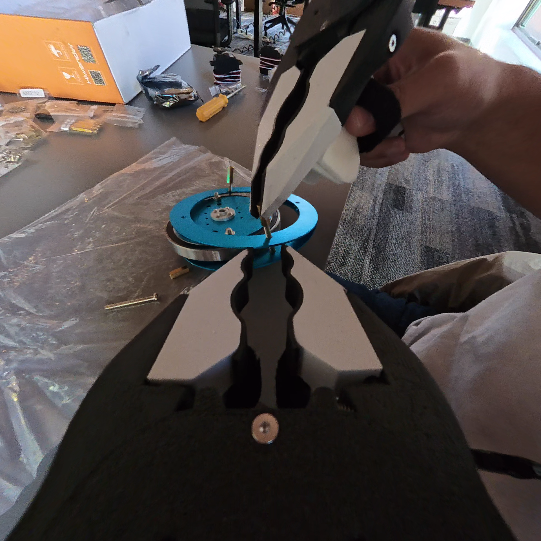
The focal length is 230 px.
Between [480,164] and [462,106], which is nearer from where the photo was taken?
[462,106]

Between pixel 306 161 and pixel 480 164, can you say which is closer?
pixel 306 161

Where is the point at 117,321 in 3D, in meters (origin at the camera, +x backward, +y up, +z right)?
(-0.166, -0.037, -0.111)

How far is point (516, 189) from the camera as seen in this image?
0.195 m

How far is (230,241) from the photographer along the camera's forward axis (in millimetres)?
155

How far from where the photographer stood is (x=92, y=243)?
20.2cm

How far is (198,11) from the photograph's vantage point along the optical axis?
63.48 inches

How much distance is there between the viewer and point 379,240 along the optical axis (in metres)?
1.260

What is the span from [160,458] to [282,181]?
0.405 ft

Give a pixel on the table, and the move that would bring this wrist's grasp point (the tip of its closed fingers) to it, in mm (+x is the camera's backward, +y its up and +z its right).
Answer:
(204,140), offset (-157, 163, -89)

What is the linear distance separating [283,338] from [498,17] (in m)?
5.929

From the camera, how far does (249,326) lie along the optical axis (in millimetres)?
171

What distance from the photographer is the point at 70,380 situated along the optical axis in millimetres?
143

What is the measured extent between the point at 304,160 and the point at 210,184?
164 mm

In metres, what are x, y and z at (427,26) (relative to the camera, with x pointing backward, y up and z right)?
(-1.428, 1.536, 0.984)

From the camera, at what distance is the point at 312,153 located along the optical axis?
4.82 inches

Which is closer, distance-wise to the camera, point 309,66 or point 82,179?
point 309,66

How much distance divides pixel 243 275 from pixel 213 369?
4.8cm
